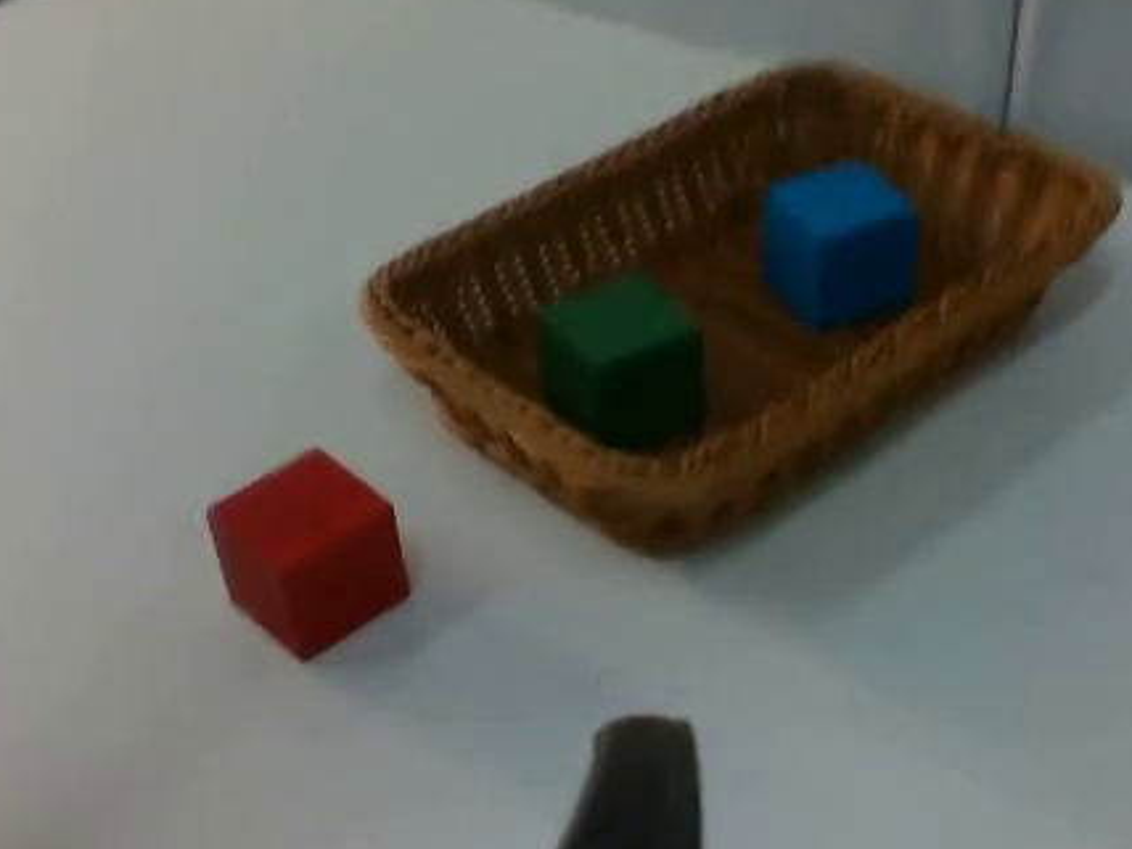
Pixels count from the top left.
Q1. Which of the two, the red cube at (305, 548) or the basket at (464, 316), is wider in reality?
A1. the basket

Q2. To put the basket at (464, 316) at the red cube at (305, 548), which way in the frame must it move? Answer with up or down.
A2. down

